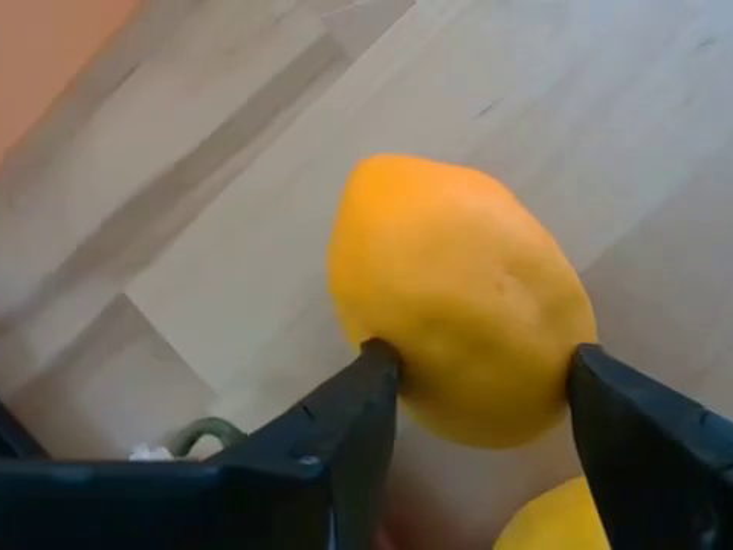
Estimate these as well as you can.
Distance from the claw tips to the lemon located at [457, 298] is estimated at 18 millimeters.
